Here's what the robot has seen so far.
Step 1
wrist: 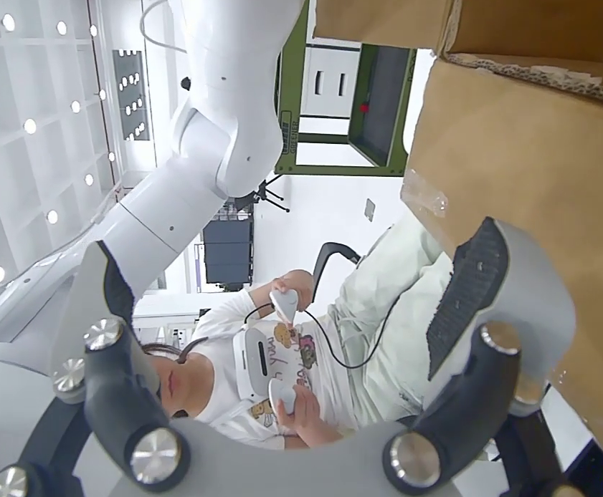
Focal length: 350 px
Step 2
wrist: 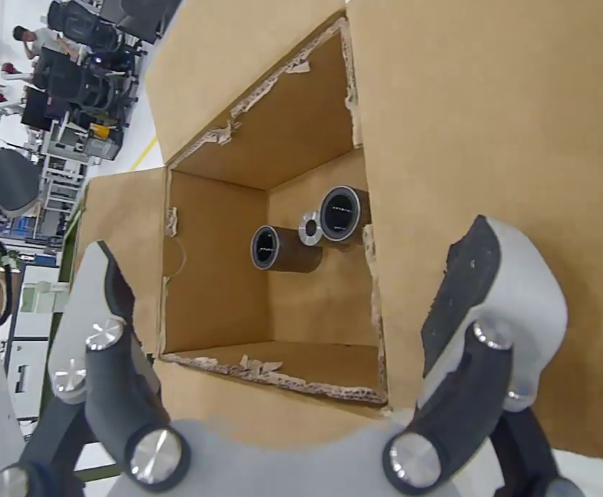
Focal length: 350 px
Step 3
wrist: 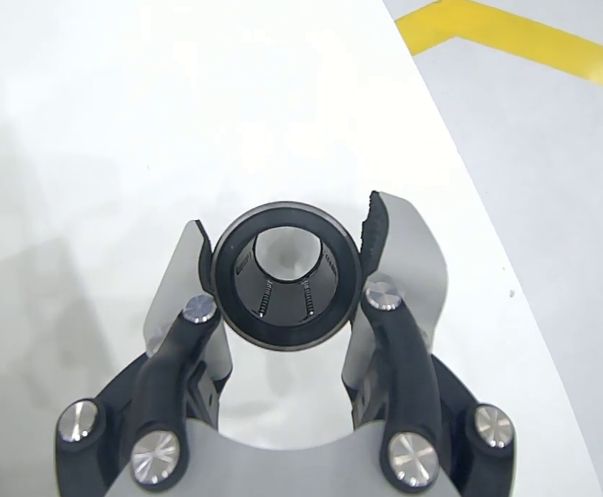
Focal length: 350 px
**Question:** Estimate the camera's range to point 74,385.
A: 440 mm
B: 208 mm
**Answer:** B

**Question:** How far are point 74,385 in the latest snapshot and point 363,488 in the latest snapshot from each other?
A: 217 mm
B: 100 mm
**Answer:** A

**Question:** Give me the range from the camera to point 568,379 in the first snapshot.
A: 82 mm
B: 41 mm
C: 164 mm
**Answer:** C

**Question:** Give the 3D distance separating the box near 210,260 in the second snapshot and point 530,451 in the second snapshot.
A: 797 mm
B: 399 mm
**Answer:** B

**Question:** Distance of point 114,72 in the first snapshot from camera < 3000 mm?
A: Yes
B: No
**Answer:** B

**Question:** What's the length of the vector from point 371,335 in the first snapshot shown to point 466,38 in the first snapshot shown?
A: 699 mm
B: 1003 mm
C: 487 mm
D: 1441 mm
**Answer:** A

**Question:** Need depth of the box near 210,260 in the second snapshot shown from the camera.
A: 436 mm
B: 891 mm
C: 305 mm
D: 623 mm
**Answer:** A

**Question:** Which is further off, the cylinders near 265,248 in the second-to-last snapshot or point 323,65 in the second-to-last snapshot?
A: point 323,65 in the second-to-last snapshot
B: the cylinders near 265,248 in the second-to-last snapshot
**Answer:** B

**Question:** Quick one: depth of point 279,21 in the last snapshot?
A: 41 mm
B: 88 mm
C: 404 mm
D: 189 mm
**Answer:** D

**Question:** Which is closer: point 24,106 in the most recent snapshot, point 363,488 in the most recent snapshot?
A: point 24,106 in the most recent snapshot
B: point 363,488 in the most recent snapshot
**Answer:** B

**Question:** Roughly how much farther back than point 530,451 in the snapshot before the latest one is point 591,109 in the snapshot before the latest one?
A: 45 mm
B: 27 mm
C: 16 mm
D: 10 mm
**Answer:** B

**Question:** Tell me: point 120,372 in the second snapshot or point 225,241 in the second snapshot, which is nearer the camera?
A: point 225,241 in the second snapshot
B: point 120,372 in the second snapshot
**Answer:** B

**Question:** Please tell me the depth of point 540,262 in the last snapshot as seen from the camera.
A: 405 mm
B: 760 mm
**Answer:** B

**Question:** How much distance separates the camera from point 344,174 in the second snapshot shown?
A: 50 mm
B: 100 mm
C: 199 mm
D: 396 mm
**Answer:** D

